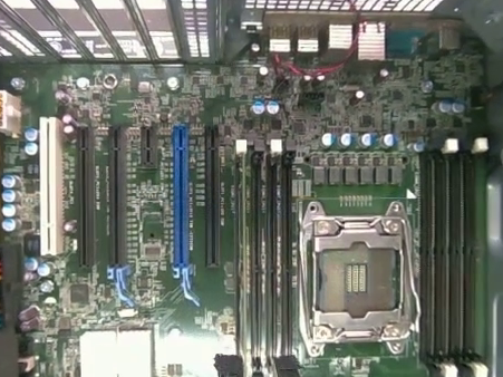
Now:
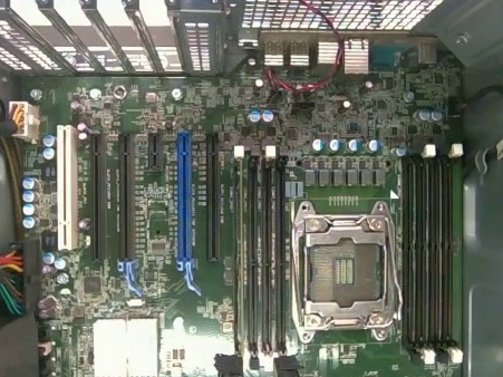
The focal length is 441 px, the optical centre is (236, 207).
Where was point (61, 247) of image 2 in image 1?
[45, 251]
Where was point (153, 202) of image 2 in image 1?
[146, 202]
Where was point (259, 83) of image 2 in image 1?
[263, 71]
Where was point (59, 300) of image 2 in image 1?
[43, 310]
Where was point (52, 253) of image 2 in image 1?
[36, 259]
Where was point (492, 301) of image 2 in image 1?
out of view
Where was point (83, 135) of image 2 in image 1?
[69, 128]
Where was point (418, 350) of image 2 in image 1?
[438, 365]
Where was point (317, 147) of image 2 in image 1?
[327, 142]
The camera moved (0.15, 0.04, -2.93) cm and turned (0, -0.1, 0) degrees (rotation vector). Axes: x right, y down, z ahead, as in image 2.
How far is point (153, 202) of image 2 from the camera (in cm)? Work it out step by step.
In image 1: (146, 202)
Lens distortion: small
With the camera's turn undone = (146, 202) rotated by (0, 0.1, 0) degrees = (147, 202)
Parallax in x = 147 - 153 = -6 px, too small to triangulate
Depth by eye ≈ 32.0 cm
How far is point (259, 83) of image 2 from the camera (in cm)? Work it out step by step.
In image 1: (263, 71)
Lens distortion: small
With the camera's turn undone = (263, 71) rotated by (0, 0.1, 0) degrees = (264, 71)
Parallax in y = 71 - 83 = -12 px
Pixels from centre = 71 - 207 = -136 px
Depth = (focal length × move down - pixels from centre × move ahead) / parallax = (441 × 0.04 - (-136) × (-2.93)) / (-12) = (17.64 - 398.48) / (-12) = -380.84 / (-12) = 31.7 cm
